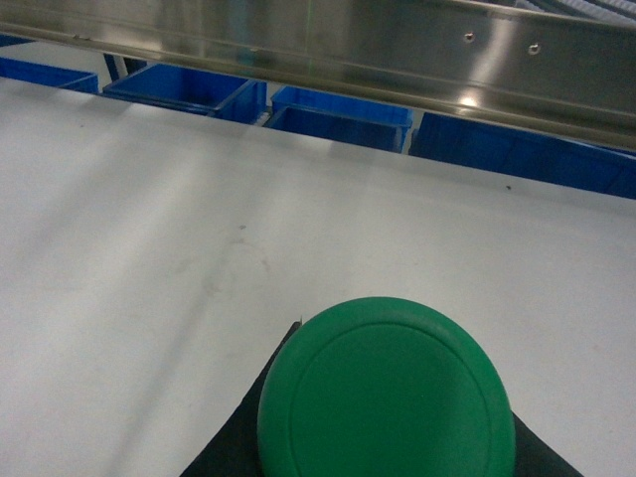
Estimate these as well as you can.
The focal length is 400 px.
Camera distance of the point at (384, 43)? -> Its depth is about 0.363 metres.
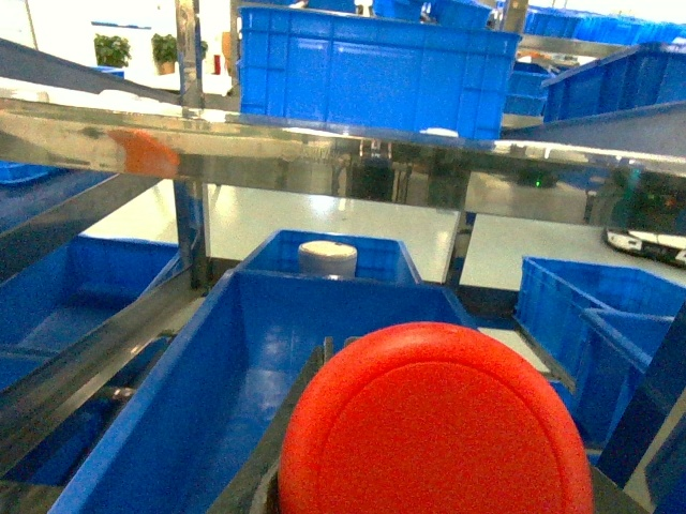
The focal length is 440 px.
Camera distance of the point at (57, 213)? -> Its depth is about 0.602 metres.
